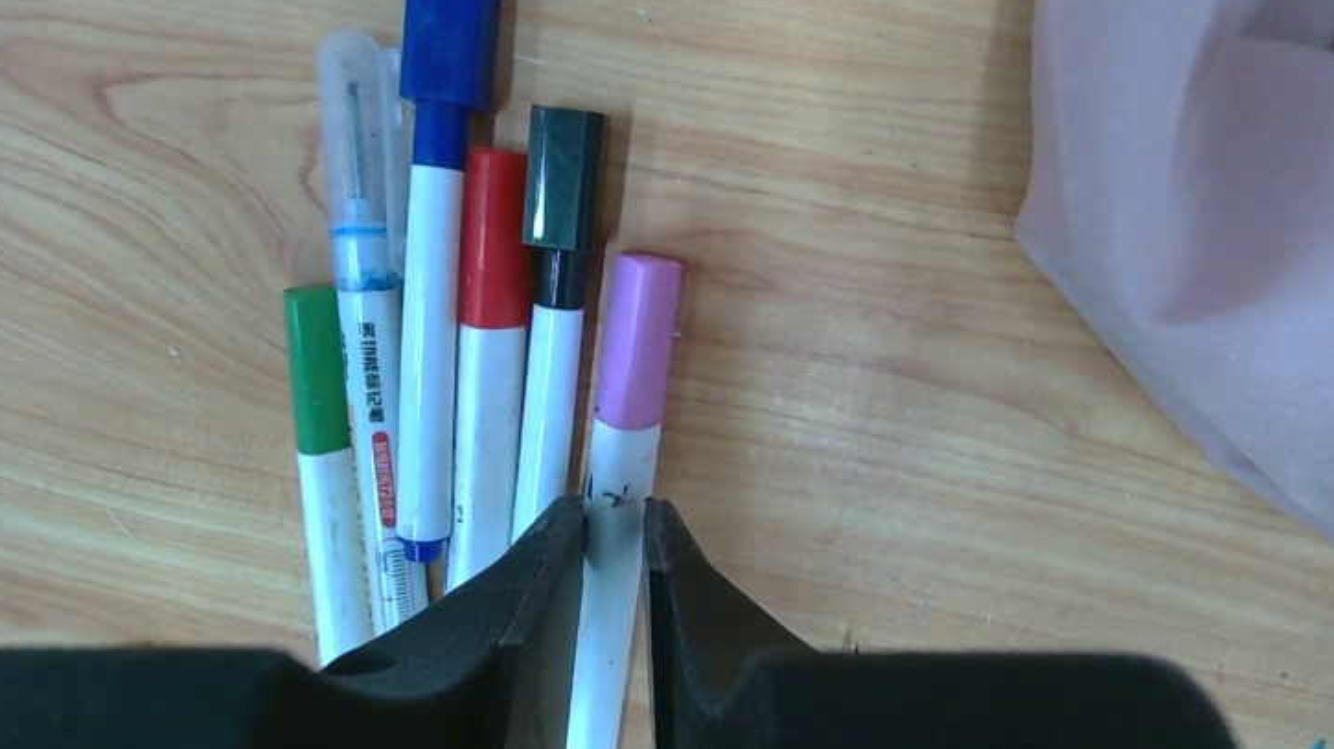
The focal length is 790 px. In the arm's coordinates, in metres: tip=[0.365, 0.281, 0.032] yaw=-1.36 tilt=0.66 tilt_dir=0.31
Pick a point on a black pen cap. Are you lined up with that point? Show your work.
Black pen cap: at (567, 135)
Where the gripper would land if lowered vertically: (611, 518)
Offset right in the picture ≈ -0.006 m
Offset up in the picture ≈ 0.069 m
Picture right, in the arm's axes = (cos(yaw), sin(yaw)) = (cos(-1.36), sin(-1.36)) = (0.209, -0.978)
Picture up, in the arm's axes = (-sin(yaw), cos(yaw)) = (0.978, 0.209)
Move = offset right × picture right + offset up × picture up = -0.006 × (0.209, -0.978) + 0.069 × (0.978, 0.209) = (0.066, 0.020) m
New position = tip + move = (0.365, 0.281) + (0.066, 0.020) = (0.431, 0.301) m
Distance to move = √(0.066² + 0.020²) = 0.069 m
Lined up (within 0.02 m)? 0.069 ≥ 0.02, so no
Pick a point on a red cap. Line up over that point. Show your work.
Red cap: at (497, 258)
Where the gripper would land if lowered vertically: (611, 518)
Offset right in the picture ≈ -0.019 m
Offset up in the picture ≈ 0.048 m
Picture right, in the arm's axes = (cos(yaw), sin(yaw)) = (cos(-1.36), sin(-1.36)) = (0.209, -0.978)
Picture up, in the arm's axes = (-sin(yaw), cos(yaw)) = (0.978, 0.209)
Move = offset right × picture right + offset up × picture up = -0.019 × (0.209, -0.978) + 0.048 × (0.978, 0.209) = (0.043, 0.029) m
New position = tip + move = (0.365, 0.281) + (0.043, 0.029) = (0.408, 0.310) m
Distance to move = √(0.043² + 0.029²) = 0.052 m
Already lined up (within 0.02 m)? 0.052 ≥ 0.02, so no
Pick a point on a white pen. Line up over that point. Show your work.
White pen: at (361, 115)
Where the gripper would land if lowered vertically: (611, 518)
Offset right in the picture ≈ -0.042 m
Offset up in the picture ≈ 0.072 m
Picture right, in the arm's axes = (cos(yaw), sin(yaw)) = (cos(-1.36), sin(-1.36)) = (0.209, -0.978)
Picture up, in the arm's axes = (-sin(yaw), cos(yaw)) = (0.978, 0.209)
Move = offset right × picture right + offset up × picture up = -0.042 × (0.209, -0.978) + 0.072 × (0.978, 0.209) = (0.062, 0.056) m
New position = tip + move = (0.365, 0.281) + (0.062, 0.056) = (0.427, 0.337) m
Distance to move = √(0.062² + 0.056²) = 0.084 m
Already lined up (within 0.02 m)? 0.084 ≥ 0.02, so no
